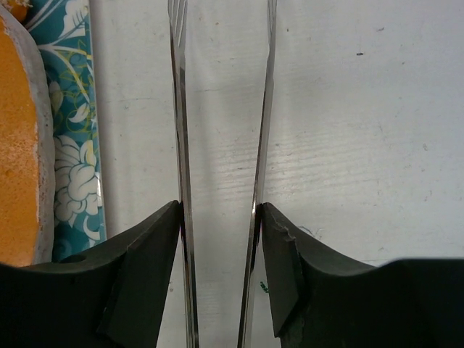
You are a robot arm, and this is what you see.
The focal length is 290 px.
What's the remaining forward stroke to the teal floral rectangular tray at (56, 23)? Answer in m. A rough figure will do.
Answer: 0.14
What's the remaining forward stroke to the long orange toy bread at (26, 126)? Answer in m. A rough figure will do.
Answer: 0.05
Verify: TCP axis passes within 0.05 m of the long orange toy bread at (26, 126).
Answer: No.
